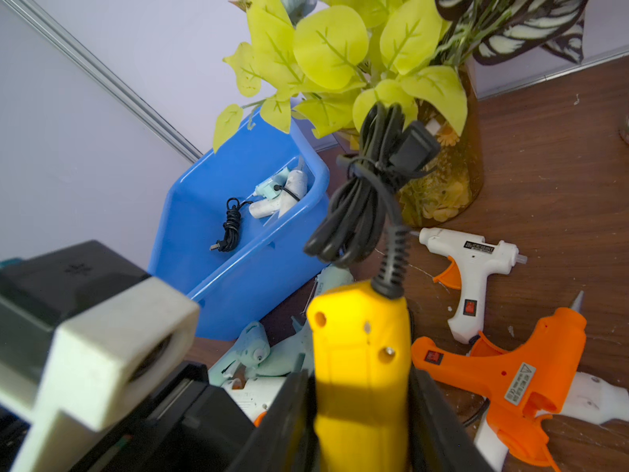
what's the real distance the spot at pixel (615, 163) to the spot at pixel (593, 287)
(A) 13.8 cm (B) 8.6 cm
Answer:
(A)
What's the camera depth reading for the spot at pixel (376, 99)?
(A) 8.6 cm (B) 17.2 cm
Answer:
(B)
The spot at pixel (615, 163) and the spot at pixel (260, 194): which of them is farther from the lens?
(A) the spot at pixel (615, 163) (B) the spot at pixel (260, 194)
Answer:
(B)
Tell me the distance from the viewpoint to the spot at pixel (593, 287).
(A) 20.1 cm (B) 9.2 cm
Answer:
(A)
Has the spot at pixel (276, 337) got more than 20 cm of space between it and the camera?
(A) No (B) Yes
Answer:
(B)
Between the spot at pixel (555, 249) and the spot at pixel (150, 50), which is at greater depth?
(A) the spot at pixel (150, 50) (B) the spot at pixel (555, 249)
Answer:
(A)
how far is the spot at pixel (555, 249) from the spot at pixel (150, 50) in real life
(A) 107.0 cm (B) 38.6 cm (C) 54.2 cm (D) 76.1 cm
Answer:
(D)
